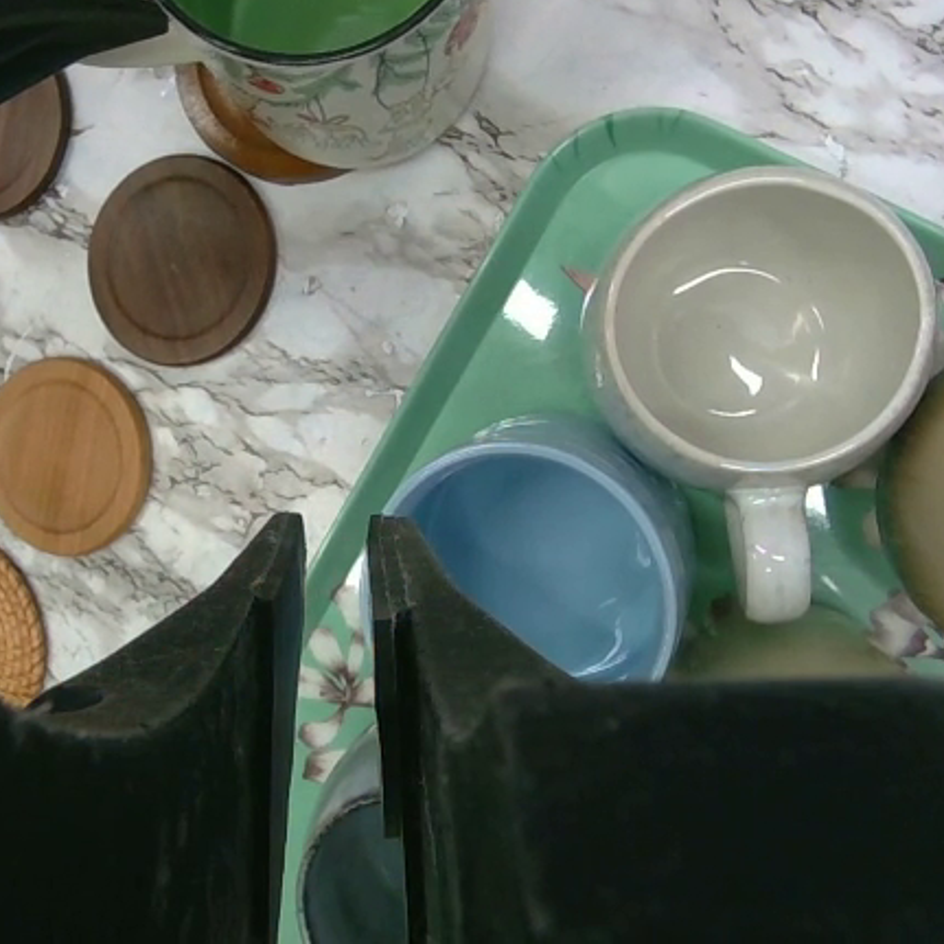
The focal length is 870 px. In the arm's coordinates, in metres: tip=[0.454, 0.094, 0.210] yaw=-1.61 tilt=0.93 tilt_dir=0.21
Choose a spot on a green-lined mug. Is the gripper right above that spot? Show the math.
Green-lined mug: pixel (331, 7)
Going straight down, the gripper lands at: (502, 473)
Offset right in the picture ≈ -0.050 m
Offset up in the picture ≈ 0.162 m
Picture right, in the arm's axes = (cos(yaw), sin(yaw)) = (cos(-1.61), sin(-1.61)) = (-0.039, -0.999)
Picture up, in the arm's axes = (-sin(yaw), cos(yaw)) = (0.999, -0.039)
Move = offset right × picture right + offset up × picture up = -0.050 × (-0.039, -0.999) + 0.162 × (0.999, -0.039) = (0.164, 0.044) m
New position = tip + move = (0.454, 0.094) + (0.164, 0.044) = (0.618, 0.138) m
Length of the move = √(0.164² + 0.044²) = 0.170 m
Lined up (within 0.02 m)? 0.170 ≥ 0.02, so no
